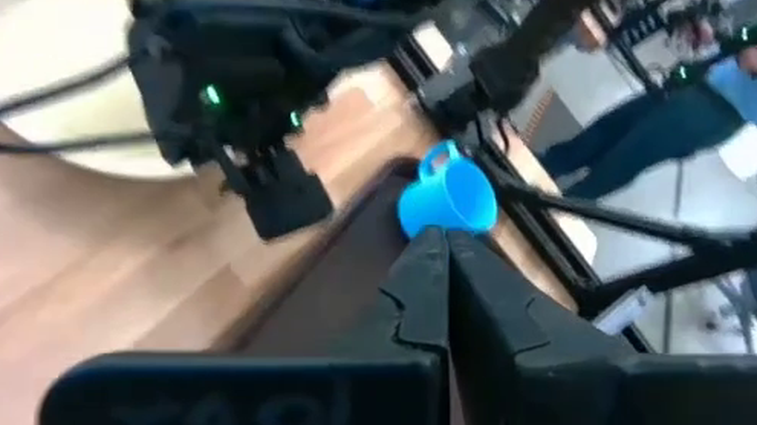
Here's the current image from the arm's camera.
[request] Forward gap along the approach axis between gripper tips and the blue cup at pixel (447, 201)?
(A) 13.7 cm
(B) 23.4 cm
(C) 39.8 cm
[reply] C
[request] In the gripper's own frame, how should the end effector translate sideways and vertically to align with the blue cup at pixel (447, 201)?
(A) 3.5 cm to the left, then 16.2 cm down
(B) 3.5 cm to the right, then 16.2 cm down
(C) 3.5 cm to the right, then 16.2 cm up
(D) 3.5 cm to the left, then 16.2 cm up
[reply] B
